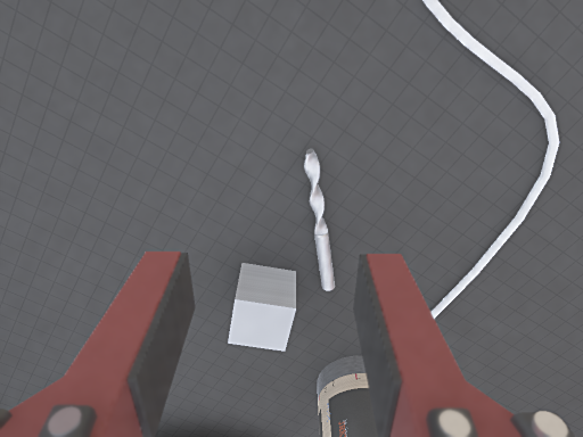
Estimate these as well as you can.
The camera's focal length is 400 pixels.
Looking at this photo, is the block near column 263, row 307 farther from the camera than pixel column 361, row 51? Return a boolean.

true

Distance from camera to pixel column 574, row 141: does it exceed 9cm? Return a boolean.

true

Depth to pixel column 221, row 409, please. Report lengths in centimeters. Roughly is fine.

31cm, roughly.

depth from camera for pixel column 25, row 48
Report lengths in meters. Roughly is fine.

I'd say 0.18m.

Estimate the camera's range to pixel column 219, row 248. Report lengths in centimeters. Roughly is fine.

That's 23cm.

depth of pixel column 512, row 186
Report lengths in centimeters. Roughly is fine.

Pixel column 512, row 186 sits about 21cm away.

